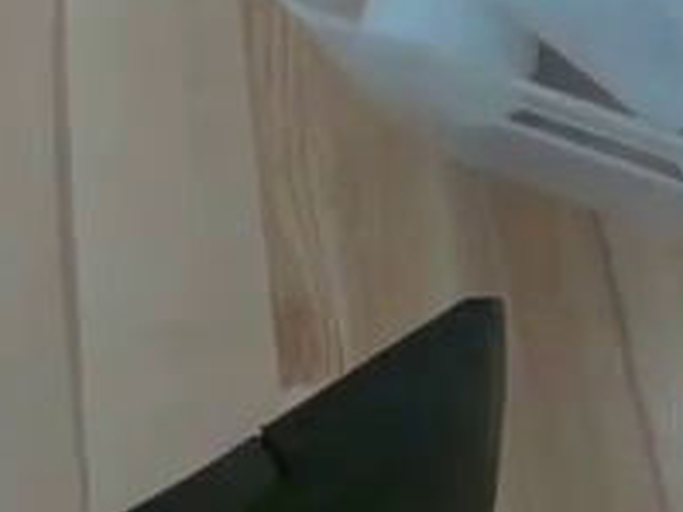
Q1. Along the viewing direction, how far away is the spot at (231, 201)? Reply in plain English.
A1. The estimated depth of the spot at (231, 201) from the camera is 279 mm.

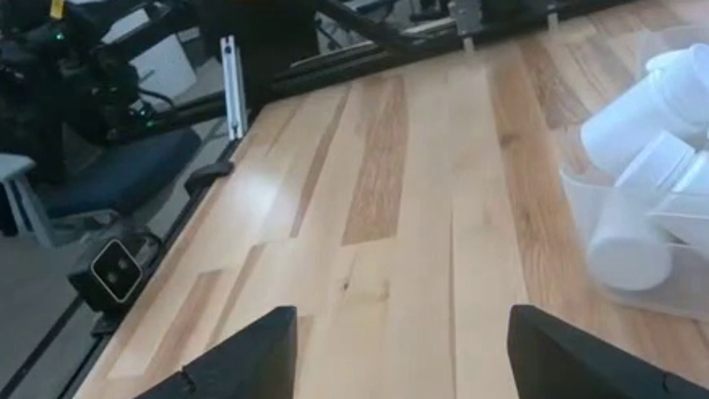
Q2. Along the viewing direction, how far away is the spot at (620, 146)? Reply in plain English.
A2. The estimated depth of the spot at (620, 146) from the camera is 286 mm.

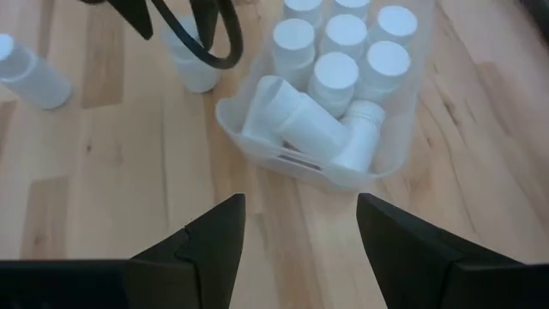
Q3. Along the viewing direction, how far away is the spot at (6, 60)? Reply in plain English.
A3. The estimated depth of the spot at (6, 60) from the camera is 241 mm.

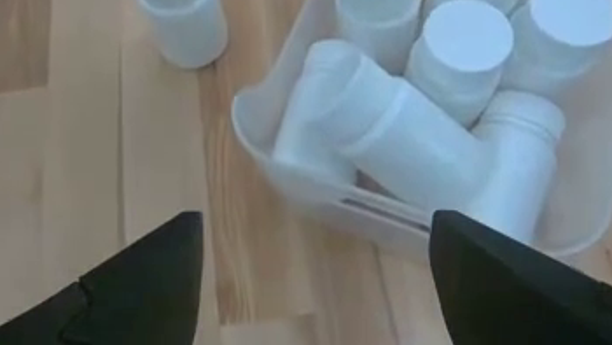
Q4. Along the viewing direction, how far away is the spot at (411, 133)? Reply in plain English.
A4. The estimated depth of the spot at (411, 133) from the camera is 224 mm.

